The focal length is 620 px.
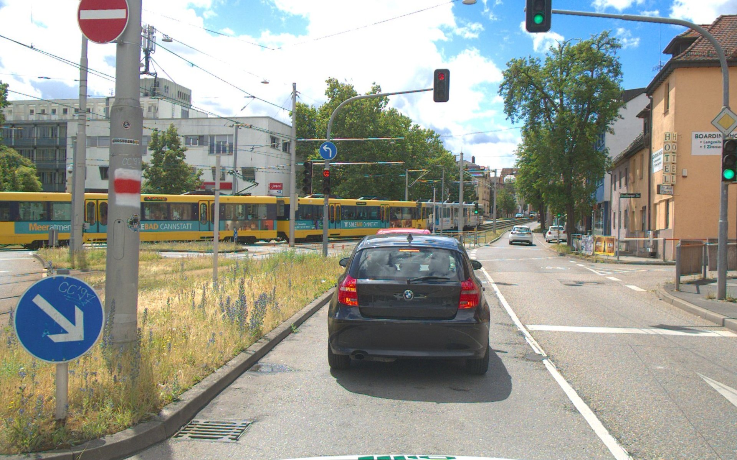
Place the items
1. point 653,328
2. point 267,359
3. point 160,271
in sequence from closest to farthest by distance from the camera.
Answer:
point 267,359, point 653,328, point 160,271

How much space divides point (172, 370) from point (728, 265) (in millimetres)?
17529

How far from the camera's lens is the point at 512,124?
1569 inches

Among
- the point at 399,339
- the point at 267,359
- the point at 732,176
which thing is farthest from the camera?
the point at 732,176

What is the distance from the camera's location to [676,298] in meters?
12.7

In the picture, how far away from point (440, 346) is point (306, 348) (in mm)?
2423

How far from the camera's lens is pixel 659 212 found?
30943mm

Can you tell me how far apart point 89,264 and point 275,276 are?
11.1m

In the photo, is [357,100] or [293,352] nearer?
[293,352]

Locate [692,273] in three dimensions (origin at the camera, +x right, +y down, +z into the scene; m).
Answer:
(8.65, 1.22, 16.87)

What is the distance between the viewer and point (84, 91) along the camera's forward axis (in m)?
24.8

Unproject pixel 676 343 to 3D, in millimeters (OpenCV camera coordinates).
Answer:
(4175, 1547, 8555)

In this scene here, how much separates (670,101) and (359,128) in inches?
1977

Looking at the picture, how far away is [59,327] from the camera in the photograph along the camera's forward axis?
426 cm

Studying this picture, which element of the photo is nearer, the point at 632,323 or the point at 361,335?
the point at 361,335

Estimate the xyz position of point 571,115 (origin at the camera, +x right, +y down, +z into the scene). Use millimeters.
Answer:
(11975, -6422, 37606)

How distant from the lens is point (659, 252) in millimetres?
30967

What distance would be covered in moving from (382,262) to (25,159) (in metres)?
80.0

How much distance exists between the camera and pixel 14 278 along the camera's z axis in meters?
17.5

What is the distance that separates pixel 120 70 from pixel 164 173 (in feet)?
190

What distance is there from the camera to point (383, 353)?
596cm

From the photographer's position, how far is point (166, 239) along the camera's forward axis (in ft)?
138

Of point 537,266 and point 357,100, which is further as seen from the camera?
point 357,100
